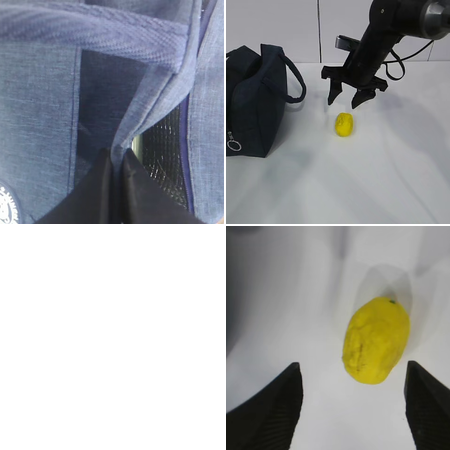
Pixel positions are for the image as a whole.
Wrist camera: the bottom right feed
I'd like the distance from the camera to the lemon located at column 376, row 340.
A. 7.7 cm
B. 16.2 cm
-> B
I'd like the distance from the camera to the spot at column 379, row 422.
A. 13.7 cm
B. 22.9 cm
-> B
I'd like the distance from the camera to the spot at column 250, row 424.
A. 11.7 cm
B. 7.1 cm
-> B
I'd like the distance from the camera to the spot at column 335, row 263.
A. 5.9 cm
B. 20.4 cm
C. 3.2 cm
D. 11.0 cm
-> B
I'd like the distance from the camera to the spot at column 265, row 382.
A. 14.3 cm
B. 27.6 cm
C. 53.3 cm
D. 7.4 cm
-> B
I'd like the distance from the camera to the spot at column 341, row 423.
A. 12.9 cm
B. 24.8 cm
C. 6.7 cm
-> B
